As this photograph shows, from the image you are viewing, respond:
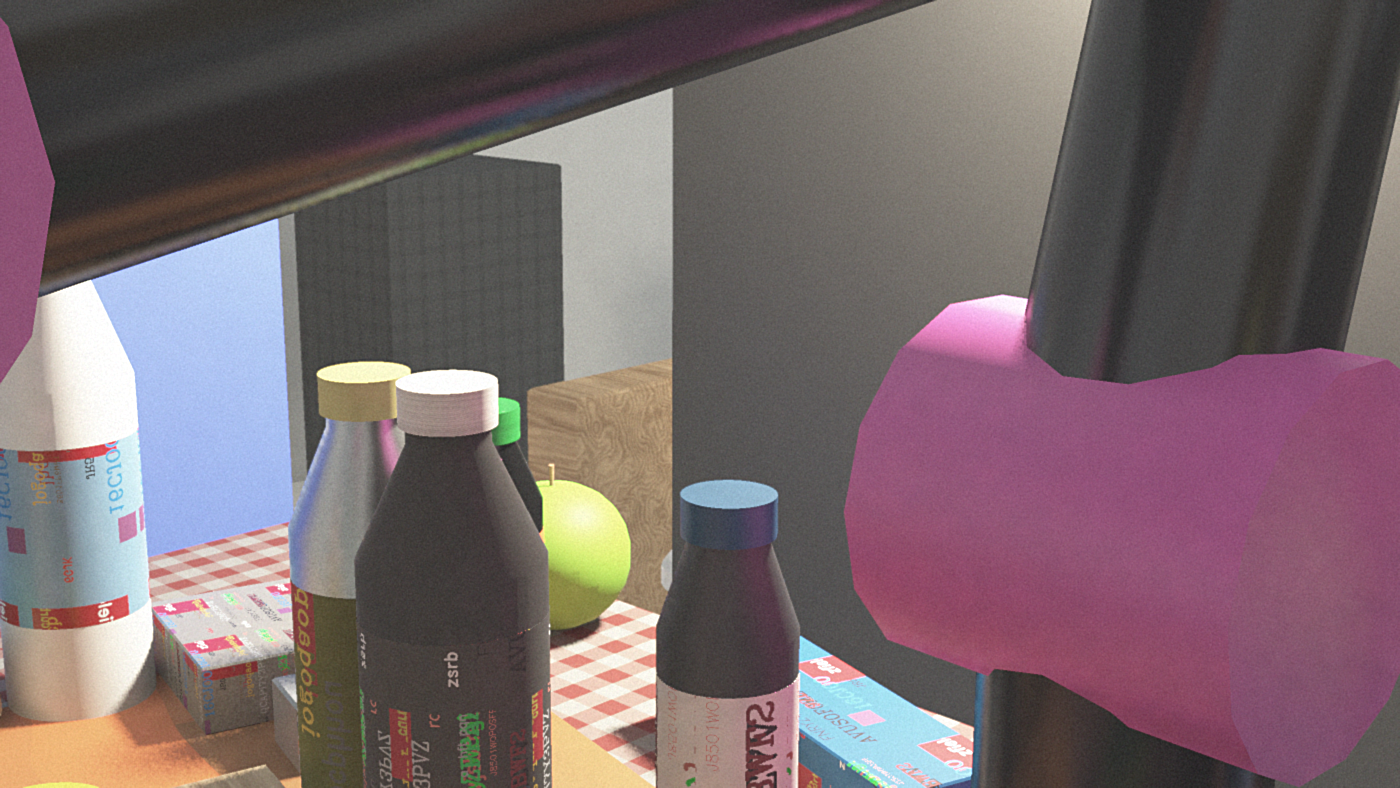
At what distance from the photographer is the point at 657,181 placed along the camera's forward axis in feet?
12.079

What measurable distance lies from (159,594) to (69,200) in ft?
2.022

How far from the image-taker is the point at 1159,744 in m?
0.433

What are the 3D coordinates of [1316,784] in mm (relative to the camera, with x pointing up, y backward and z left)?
(-206, -907, -326)

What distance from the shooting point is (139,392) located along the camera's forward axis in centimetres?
98.0

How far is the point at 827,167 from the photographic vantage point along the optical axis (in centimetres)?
106.8

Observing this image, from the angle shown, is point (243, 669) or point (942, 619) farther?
point (243, 669)

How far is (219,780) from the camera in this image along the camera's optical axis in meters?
0.589

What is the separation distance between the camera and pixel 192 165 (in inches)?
11.24

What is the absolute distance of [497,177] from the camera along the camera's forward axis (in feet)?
9.399

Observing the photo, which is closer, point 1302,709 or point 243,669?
point 1302,709

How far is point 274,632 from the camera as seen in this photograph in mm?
723

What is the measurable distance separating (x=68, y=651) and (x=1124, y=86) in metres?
0.485

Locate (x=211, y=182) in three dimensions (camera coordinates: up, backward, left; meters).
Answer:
(0.036, -0.291, 0.083)

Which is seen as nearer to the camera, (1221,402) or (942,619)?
(1221,402)

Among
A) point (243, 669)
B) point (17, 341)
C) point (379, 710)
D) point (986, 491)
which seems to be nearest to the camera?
point (17, 341)

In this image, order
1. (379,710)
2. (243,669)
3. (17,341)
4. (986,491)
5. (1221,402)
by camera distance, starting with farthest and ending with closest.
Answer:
(243,669), (379,710), (986,491), (1221,402), (17,341)

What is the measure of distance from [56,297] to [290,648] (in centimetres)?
16.9

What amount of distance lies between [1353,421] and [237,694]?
460 millimetres

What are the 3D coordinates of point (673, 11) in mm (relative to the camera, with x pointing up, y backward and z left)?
(73, -327, 5)

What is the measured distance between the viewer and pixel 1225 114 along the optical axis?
41.7 cm

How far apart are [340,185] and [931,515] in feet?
0.633

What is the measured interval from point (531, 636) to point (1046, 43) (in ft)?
1.837
